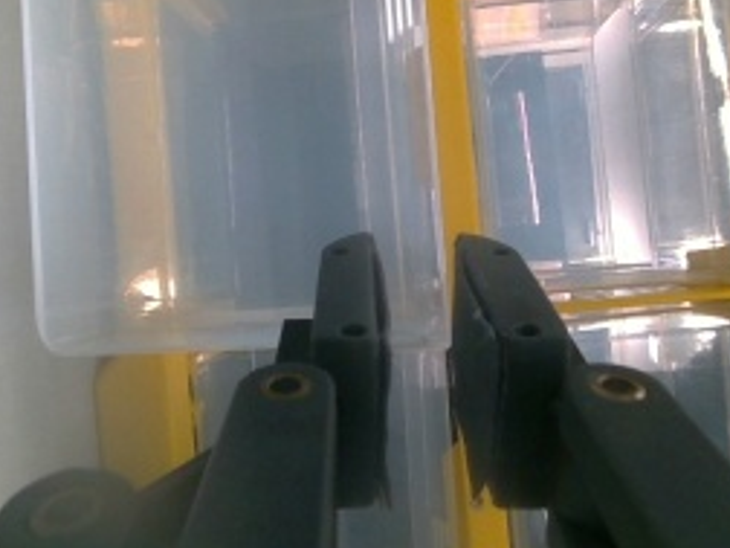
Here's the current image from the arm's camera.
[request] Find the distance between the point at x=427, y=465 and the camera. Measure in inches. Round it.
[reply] About 7 inches.
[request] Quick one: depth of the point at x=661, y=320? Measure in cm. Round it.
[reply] Roughly 19 centimeters from the viewpoint.
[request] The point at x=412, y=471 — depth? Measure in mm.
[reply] About 187 millimeters.
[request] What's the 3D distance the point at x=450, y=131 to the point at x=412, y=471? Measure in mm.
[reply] Around 100 millimeters.
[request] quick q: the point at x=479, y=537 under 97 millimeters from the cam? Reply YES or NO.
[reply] NO
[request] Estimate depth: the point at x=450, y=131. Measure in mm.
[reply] Looks like 185 millimeters.
